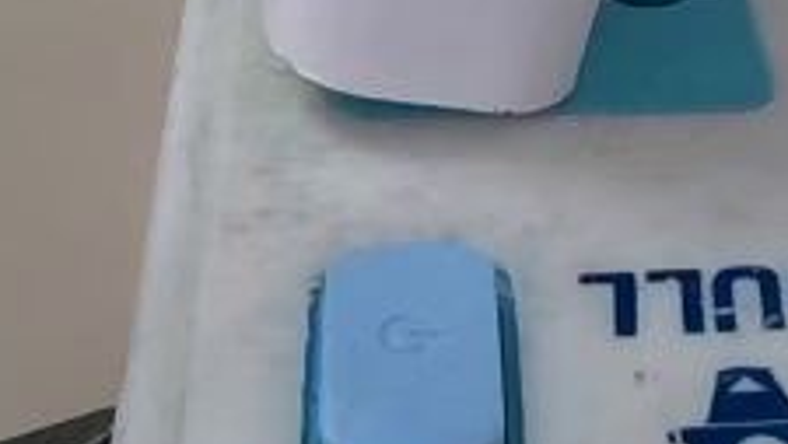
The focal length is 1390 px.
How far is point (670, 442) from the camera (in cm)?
7.9
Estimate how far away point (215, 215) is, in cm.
9.0
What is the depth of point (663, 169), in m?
0.09
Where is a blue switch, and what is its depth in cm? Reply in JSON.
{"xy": [408, 358], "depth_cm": 7.8}
